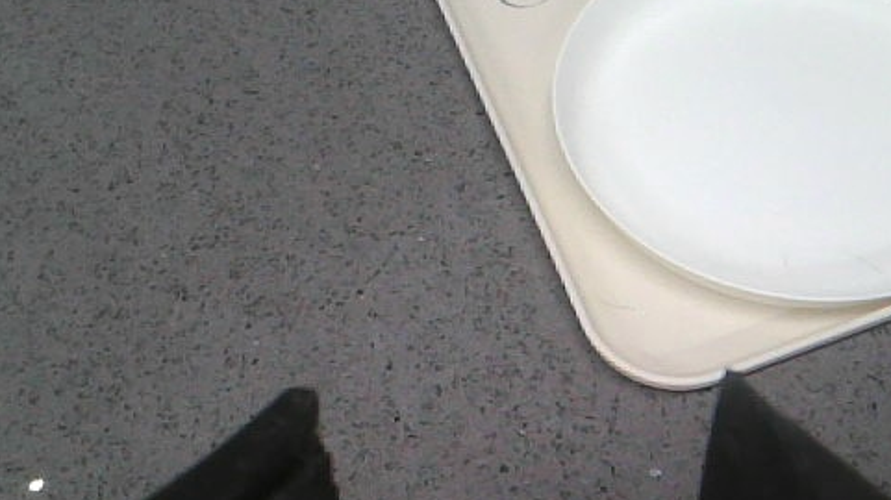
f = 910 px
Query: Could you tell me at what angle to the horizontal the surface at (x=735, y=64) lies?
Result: Around 0 degrees.
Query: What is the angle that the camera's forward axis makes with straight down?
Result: Around 33 degrees.
